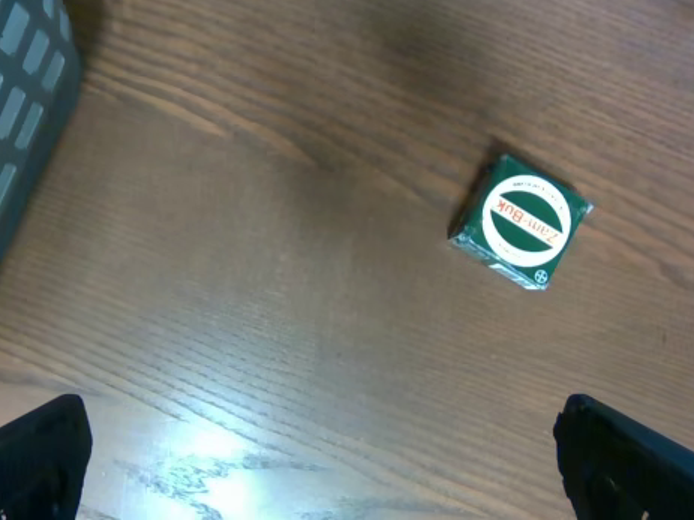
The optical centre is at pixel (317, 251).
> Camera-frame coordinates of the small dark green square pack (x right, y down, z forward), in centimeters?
(12.8, -2.3, 29.9)
